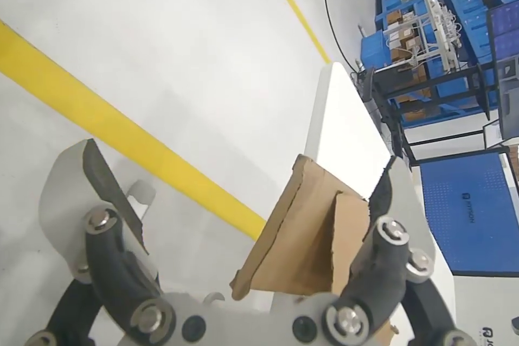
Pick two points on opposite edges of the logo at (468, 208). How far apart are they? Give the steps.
Real size: about 36.5 cm
Opposite edges: (465, 193), (471, 223)
Apparent size = sqrt((471 - 465)^2 + (223 - 193)^2) = 31 px
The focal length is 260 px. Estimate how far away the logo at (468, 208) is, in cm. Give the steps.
Depth = focal length * real size / apparent size = 260 * 36.5 / 31 = 306.1 cm
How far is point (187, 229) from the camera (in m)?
0.797
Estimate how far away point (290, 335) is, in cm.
5.7
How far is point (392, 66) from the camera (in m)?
2.316
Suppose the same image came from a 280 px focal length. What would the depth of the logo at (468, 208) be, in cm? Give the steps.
Depth = focal length * real size / apparent size = 280 * 36.5 / 31 = 329.7 cm
